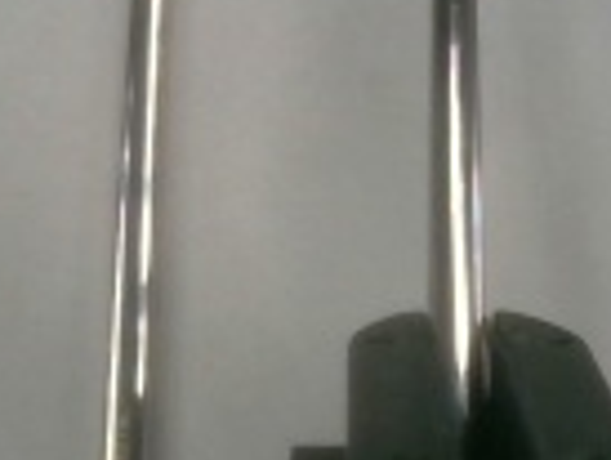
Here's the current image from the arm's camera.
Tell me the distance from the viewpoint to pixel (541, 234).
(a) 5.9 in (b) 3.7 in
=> a
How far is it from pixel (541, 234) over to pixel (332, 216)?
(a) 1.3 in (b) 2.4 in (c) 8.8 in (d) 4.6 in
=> a
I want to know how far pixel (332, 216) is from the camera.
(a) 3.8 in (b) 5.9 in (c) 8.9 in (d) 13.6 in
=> b
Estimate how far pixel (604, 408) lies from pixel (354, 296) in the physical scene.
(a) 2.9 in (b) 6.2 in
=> a
